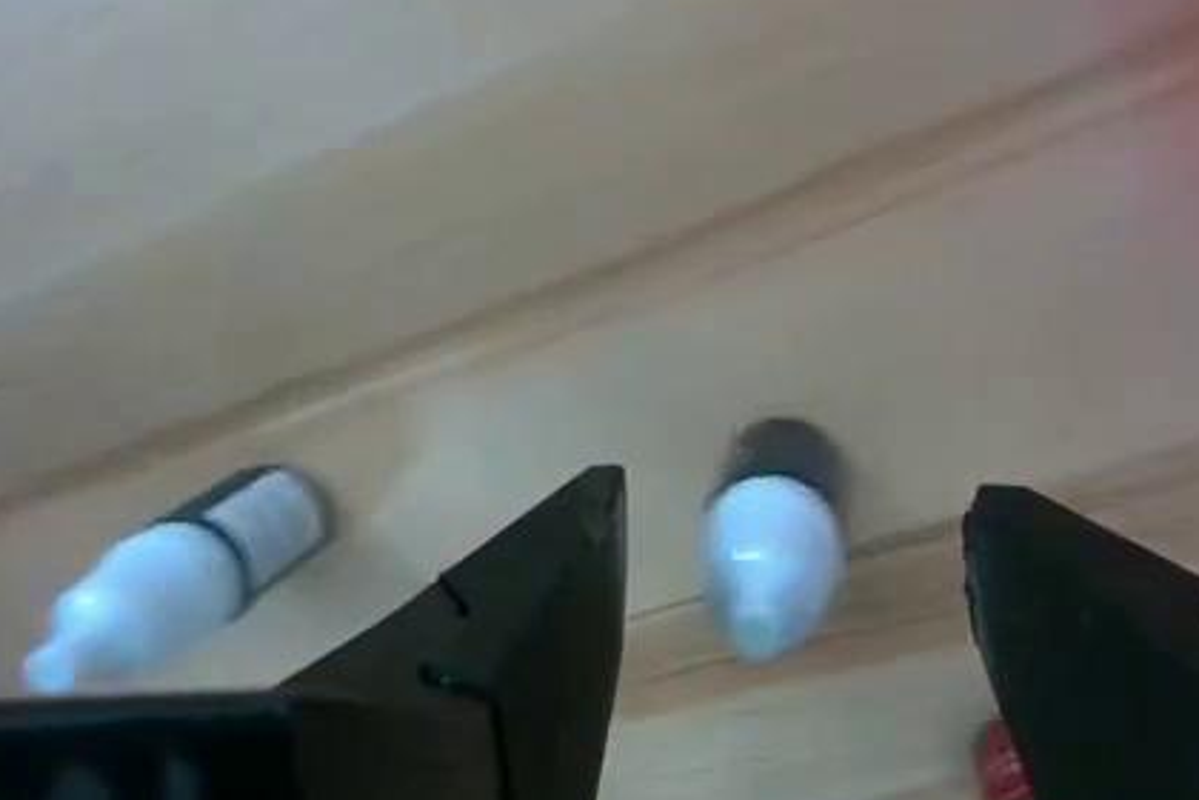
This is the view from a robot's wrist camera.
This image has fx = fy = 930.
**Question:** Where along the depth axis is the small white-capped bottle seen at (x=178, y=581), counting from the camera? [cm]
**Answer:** 12.5 cm.

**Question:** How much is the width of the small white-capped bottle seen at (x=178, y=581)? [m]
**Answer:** 0.017 m.

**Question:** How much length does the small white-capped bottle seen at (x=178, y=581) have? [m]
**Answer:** 0.049 m.

